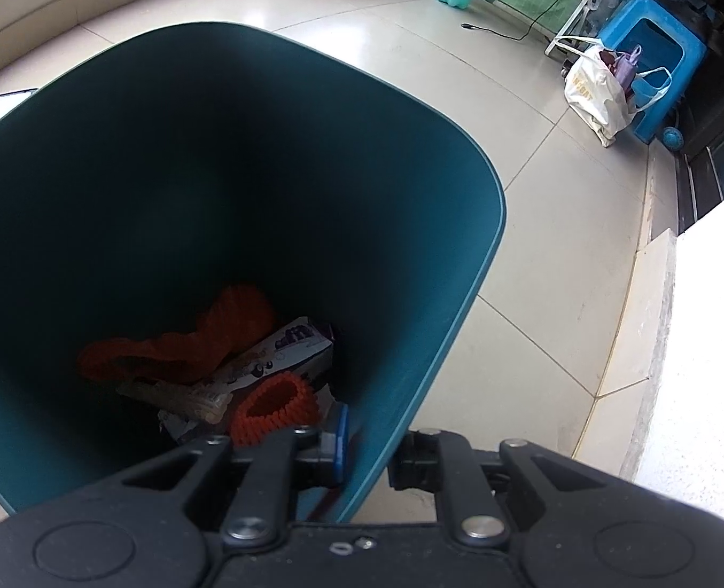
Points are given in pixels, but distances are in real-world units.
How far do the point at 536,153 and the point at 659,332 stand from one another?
1.370 feet

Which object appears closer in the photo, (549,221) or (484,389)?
(484,389)

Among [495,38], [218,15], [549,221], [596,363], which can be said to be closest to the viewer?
[596,363]

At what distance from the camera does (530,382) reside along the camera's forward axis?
41.0 centimetres

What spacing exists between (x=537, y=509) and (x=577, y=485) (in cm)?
1.4

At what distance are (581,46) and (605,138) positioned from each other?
1.504 feet

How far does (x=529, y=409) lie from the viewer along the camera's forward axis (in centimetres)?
39.3

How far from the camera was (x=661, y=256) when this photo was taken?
0.474m

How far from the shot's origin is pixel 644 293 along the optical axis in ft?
1.525

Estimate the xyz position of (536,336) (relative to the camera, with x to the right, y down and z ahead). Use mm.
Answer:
(212, 50, 443)

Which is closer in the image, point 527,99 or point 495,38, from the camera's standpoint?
point 527,99

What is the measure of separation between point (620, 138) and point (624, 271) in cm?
52.7

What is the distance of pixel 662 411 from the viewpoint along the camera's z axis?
28.8 centimetres

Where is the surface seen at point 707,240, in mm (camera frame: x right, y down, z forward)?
(484, -86, 387)

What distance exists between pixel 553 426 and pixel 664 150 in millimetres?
975

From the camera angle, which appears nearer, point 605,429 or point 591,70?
point 605,429

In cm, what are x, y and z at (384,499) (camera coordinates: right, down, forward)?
(1.9, 18.0, 31.0)

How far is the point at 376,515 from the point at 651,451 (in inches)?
10.33

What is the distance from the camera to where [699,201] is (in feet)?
2.109

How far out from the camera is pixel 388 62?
2.227ft

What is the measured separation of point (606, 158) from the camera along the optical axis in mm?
732

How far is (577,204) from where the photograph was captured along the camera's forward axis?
60.4 centimetres

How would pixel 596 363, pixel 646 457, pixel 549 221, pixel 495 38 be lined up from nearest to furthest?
pixel 646 457 → pixel 596 363 → pixel 549 221 → pixel 495 38
